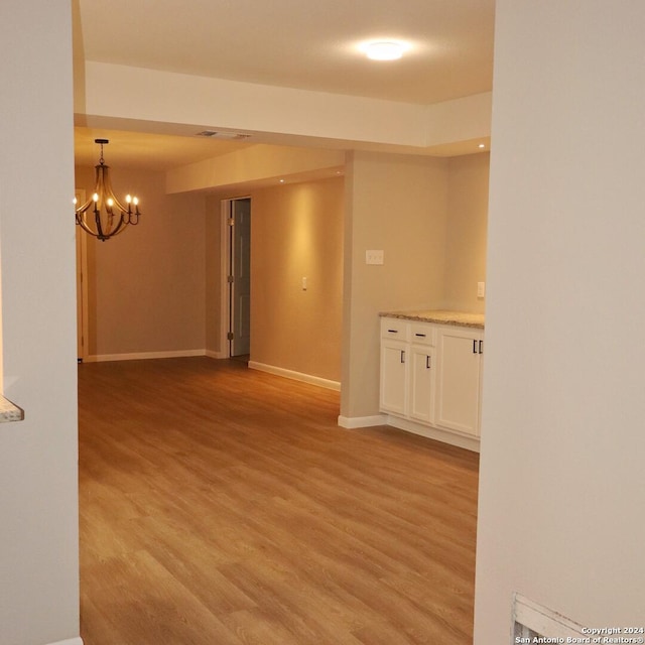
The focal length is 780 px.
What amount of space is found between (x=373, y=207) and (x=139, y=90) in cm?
213

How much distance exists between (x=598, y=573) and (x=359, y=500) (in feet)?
7.87

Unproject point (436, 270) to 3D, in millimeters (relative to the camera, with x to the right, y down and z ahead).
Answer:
(936, -425, 6422)

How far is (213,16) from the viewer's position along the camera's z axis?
139 inches

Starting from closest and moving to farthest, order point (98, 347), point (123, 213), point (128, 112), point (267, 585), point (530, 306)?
point (530, 306) → point (267, 585) → point (128, 112) → point (123, 213) → point (98, 347)

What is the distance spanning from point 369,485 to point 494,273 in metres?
2.59

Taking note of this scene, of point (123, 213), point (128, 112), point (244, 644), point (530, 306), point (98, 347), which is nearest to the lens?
point (530, 306)

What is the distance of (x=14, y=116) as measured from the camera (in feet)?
8.01

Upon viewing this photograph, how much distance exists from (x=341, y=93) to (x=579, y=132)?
3357 mm

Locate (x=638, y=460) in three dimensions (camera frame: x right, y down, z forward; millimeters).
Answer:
(778, 339, 1933)

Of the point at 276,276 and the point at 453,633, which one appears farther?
the point at 276,276

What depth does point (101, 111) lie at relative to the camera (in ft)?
14.6

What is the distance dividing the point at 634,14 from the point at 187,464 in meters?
3.94

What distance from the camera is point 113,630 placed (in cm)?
284

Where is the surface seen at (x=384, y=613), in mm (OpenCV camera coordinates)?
(236, 1106, 2984)

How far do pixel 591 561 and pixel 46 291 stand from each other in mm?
1807

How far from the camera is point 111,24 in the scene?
144 inches

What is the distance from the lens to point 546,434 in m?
2.16

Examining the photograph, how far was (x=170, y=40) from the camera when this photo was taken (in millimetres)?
3928

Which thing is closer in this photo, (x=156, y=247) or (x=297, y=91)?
(x=297, y=91)

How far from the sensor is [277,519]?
4031mm

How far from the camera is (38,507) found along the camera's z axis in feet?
8.37

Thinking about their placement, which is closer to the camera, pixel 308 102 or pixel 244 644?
pixel 244 644
